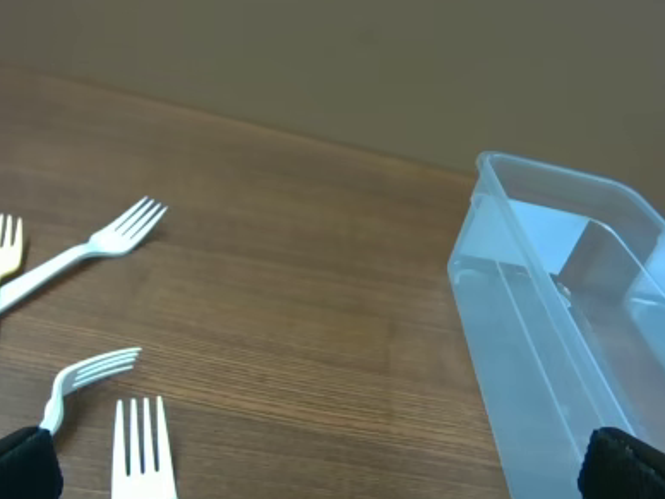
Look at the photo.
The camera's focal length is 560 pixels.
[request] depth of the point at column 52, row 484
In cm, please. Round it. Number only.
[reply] 9
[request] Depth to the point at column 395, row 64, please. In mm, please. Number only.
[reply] 566
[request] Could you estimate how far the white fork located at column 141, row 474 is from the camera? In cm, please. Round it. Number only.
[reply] 25
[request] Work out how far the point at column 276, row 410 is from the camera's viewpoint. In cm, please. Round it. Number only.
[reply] 30
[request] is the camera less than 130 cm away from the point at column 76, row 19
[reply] yes
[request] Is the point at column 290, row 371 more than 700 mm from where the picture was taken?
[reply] no
